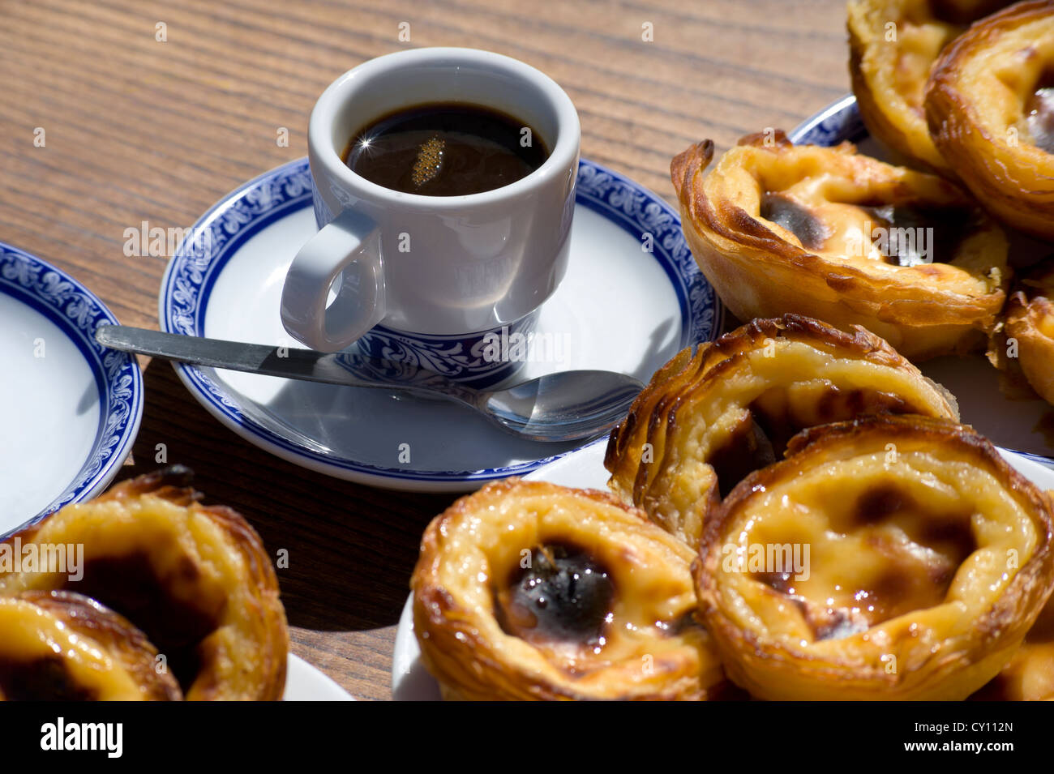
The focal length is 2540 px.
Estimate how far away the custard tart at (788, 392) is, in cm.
55.4
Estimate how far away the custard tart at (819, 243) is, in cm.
60.7
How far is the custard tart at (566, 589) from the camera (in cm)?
52.6
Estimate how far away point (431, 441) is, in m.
0.645
